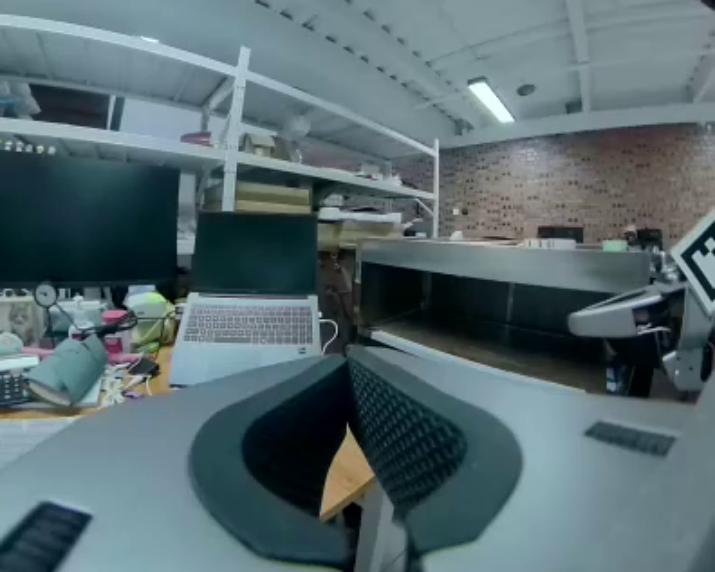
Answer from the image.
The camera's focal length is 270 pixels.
The distance from the camera to pixel column 510, row 91 comes out to 8.3 ft.
The distance of pixel column 269, row 150 from pixel column 529, row 130 is about 11.9 ft.
A string stretched from pixel column 264, row 296 to pixel column 488, row 190 would measure 12.7 ft.
